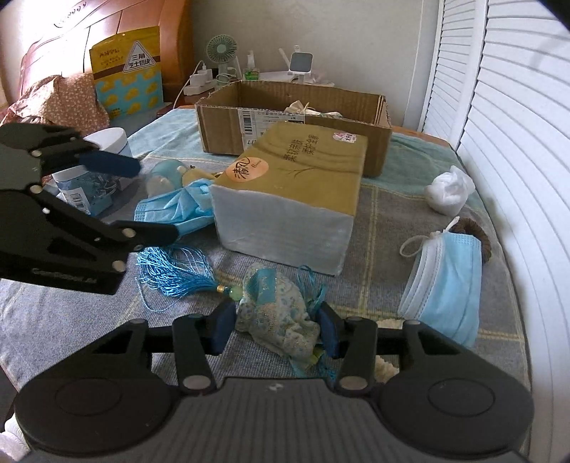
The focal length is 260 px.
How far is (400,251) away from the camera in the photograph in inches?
7.94

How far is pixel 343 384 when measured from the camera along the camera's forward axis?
0.186 ft

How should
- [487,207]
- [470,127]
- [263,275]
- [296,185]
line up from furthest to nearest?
[470,127]
[487,207]
[296,185]
[263,275]

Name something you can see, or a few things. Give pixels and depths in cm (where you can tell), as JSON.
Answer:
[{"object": "tissue pack", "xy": [295, 171], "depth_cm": 17.7}, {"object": "pouch", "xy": [281, 313], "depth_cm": 12.7}, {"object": "headboard", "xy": [106, 21]}, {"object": "tassel", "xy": [177, 270], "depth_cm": 18.4}, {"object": "box", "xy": [285, 118], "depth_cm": 25.9}]

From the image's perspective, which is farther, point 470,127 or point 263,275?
point 470,127

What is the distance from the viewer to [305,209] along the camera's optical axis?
0.157m

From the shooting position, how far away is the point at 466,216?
0.741ft

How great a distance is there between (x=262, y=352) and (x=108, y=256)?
10.1 centimetres

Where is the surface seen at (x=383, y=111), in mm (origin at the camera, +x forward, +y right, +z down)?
(286, 135, -168)

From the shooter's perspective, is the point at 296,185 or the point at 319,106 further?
the point at 319,106

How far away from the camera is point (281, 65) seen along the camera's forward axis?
83.5cm

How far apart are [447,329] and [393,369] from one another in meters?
0.043

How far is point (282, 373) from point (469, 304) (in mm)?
123

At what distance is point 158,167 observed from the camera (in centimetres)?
22.4

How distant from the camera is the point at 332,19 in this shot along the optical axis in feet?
2.152

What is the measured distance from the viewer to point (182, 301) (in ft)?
0.573

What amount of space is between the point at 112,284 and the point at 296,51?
2.958 ft

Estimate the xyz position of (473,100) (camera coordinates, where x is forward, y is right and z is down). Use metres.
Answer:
(0.306, 0.331, -0.242)
